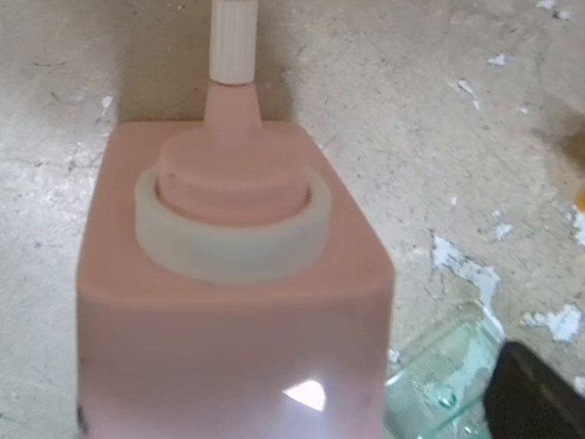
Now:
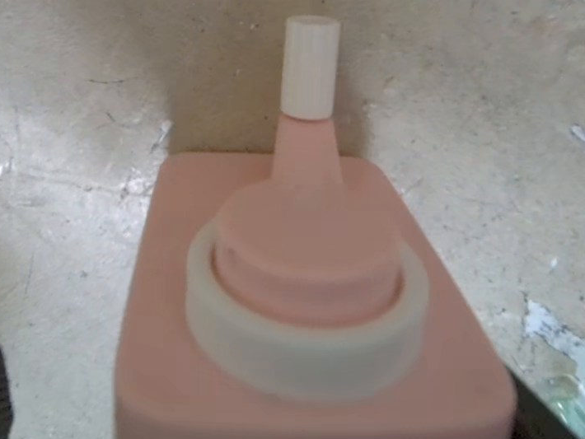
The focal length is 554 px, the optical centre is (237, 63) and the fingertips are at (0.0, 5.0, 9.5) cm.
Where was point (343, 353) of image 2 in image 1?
[264, 244]
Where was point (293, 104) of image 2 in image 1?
[220, 71]
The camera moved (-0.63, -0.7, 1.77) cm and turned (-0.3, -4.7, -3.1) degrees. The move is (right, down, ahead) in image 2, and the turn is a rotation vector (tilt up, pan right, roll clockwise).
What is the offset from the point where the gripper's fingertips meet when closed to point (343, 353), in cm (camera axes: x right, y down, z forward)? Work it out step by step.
Same point in image 1: (264, 244)
Lens distortion: small
With the camera's turn undone = (264, 244) rotated by (0.3, 4.7, 3.1) degrees = (300, 244)
Disparity in y = 244 - 353 = -109 px
Pixels from centre = 244 - 63 = 181 px
Depth = (focal length * move down - pixels from centre * move ahead) / disparity = (554 * (-0.7) - 181 * 1.77) / (-109) = (-387.8 - 320.37) / (-109) = -708.17 / (-109) = 6.5 cm
Right of the camera: about 1.3 cm
Down from the camera: about 3.2 cm
Offset = (right, down, depth) - fingertips = (1.3, 3.2, 6.5) - (0.0, 5.0, 9.5) = (1.3, -1.8, -3.0) cm
Between the fingers? no
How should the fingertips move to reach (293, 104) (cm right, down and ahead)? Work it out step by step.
Same point in image 1: (220, 71)
Lens distortion: small, but non-square pixels can throw off triangulation
Depth by eye: about 13.0 cm
Right of the camera = (x - centre x) * depth / focal length = (293 - 237) * 13.0 / 554 = 1.3 cm
Down from the camera = (y - centre y) * depth / focal length = (104 - 63) * 13.0 / 554 = 1.0 cm
Offset = (right, down, depth) - fingertips = (1.3, 1.0, 13.0) - (0.0, 5.0, 9.5) = (1.3, -4.0, 3.5) cm
Between the fingers? no
